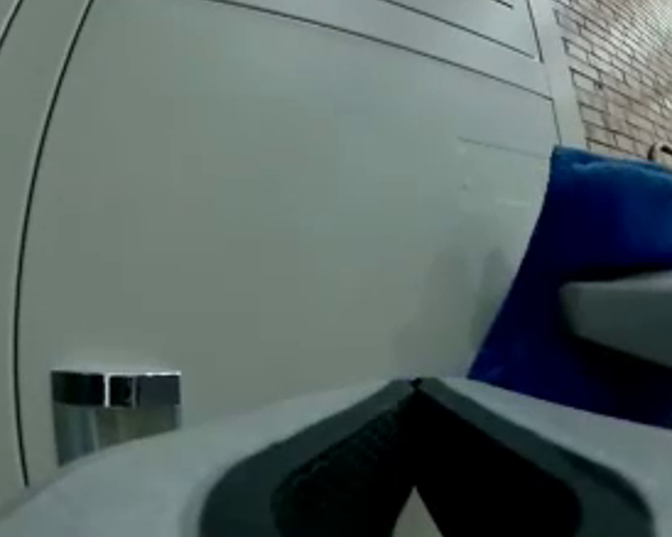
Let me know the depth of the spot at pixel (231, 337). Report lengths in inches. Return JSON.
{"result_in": 5.2}
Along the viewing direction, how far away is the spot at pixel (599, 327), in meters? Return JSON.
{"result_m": 0.111}
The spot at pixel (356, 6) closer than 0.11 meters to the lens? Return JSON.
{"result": false}
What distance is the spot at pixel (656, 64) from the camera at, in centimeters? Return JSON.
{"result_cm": 114.8}
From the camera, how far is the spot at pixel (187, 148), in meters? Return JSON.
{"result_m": 0.132}
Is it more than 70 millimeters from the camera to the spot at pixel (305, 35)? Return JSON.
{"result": true}
